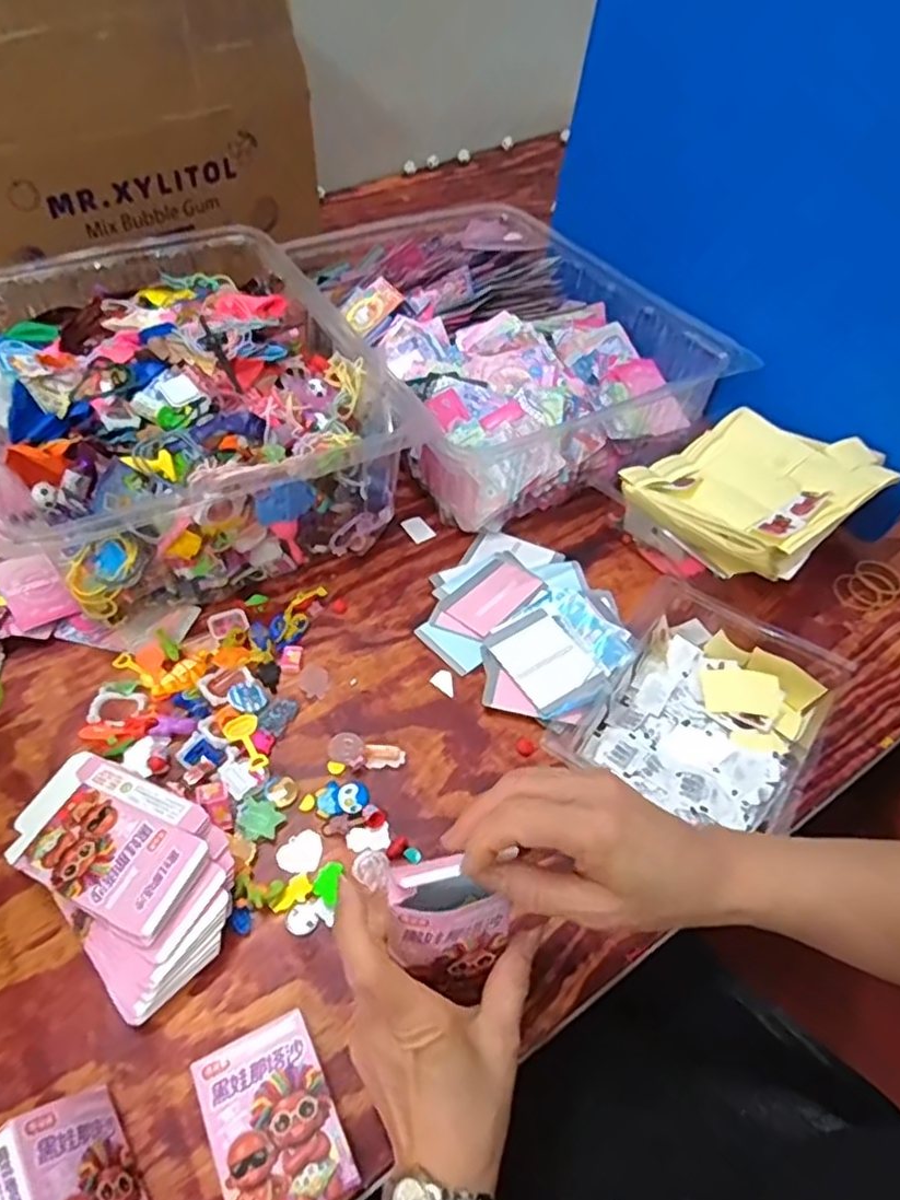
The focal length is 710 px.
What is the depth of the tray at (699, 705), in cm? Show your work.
Opposite edges: (563, 730), (782, 832)
True size ≈ 18.8 cm
Size in the image = sqrt((782 - 563)^2 + (832 - 730)^2) = 242 px
Distance = focal length * true size / size in the image = 710 * 18.8 / 242 = 55.2 cm
